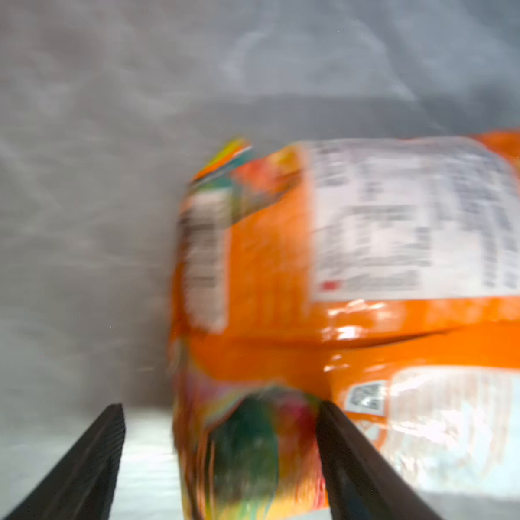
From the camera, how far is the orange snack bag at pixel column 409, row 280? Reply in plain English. About 0.079 meters from the camera.
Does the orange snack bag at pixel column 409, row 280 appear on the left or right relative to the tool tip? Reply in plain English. Right, judging by the image.
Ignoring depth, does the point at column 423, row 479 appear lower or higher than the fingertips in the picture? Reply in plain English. In the picture, the point at column 423, row 479 appears lower than the fingertips.
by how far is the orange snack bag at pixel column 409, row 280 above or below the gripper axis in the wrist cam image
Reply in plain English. Move 0.047 meters up.
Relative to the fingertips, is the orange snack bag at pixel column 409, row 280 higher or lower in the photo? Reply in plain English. The orange snack bag at pixel column 409, row 280 is higher in the photo.
